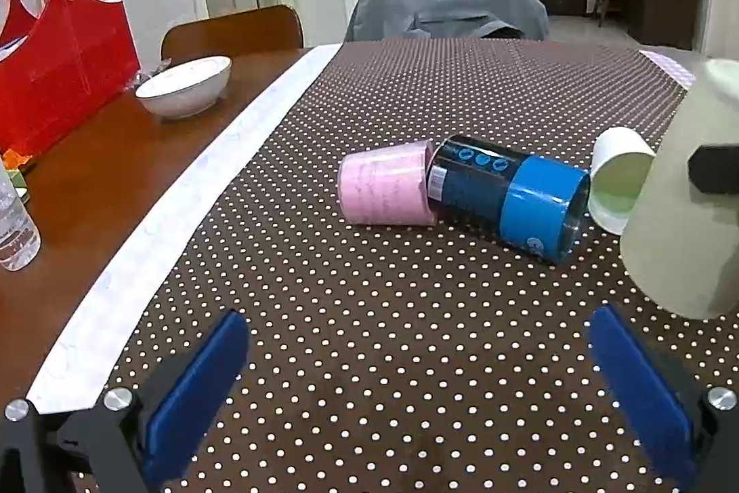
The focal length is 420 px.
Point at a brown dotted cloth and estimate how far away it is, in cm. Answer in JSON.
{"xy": [419, 418], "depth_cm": 19.4}
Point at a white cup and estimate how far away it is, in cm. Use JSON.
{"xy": [622, 158], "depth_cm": 28.1}
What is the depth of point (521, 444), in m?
0.176
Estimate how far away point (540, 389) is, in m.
0.202
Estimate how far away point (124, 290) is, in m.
0.271
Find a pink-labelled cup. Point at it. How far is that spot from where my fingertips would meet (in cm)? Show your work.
Where the fingertips would meet: at (415, 301), depth ≈ 13.1 cm
Pink-labelled cup: at (381, 182), depth ≈ 29.8 cm
Ahead = object depth - fingertip depth = 29.8 - 13.1 = 16.7 cm
Right of the fingertips ≈ -2.5 cm
Down from the fingertips ≈ -4.2 cm
Distance = √(ahead² + right² + down²) = √(16.7² + (-2.5)² + (-4.2)²) = 17.4 cm
